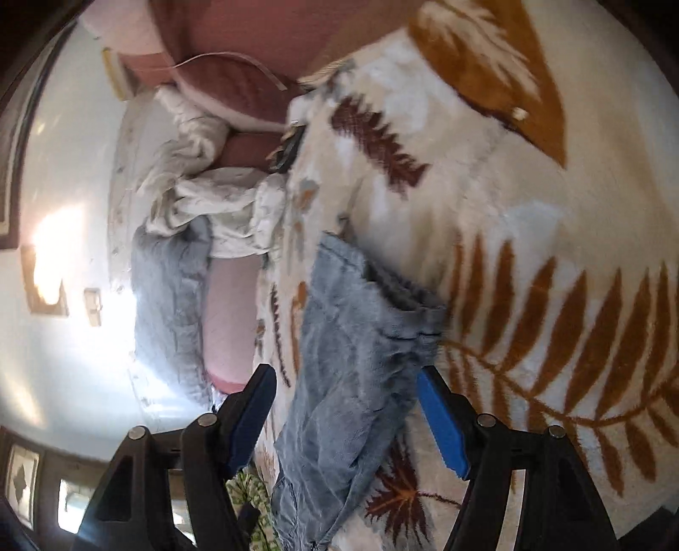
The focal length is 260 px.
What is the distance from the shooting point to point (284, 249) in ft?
1.56

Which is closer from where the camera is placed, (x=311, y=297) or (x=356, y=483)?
(x=356, y=483)

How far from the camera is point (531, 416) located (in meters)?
0.08

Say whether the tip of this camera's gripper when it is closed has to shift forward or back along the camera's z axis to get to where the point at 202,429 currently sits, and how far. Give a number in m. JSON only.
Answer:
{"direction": "back", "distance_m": 0.063}

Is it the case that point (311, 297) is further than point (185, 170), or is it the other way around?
point (185, 170)

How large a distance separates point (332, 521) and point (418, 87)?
443 mm

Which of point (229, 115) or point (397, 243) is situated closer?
point (397, 243)

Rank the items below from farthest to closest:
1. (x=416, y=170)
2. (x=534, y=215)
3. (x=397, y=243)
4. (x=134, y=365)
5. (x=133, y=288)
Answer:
(x=134, y=365) → (x=133, y=288) → (x=397, y=243) → (x=416, y=170) → (x=534, y=215)

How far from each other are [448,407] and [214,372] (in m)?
0.84

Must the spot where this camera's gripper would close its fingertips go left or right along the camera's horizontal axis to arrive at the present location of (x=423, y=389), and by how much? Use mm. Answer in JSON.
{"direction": "right", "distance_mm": 33}

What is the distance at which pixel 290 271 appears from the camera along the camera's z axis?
0.43 metres

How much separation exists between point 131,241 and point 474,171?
1022 mm

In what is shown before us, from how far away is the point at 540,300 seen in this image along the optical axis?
84 mm

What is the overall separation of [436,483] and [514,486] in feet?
0.20

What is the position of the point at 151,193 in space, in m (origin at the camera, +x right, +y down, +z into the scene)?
(-0.488, -0.267, 0.489)

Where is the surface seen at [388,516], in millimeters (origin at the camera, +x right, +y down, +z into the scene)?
(38, 186, 162)

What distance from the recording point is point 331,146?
0.930 feet

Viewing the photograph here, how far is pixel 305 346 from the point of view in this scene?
266 millimetres

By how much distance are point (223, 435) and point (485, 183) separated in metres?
0.15

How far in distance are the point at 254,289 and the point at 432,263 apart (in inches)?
23.06

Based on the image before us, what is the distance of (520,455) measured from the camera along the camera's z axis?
0.06m

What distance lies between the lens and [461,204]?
0.396ft

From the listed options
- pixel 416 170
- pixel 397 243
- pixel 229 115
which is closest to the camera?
pixel 416 170

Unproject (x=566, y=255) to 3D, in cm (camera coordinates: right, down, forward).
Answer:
(8.6, -1.7, 7.2)

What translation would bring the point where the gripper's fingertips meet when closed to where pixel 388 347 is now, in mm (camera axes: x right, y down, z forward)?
(22, -11, 4)

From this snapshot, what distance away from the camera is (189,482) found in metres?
0.04

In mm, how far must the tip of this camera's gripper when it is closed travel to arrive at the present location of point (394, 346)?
28
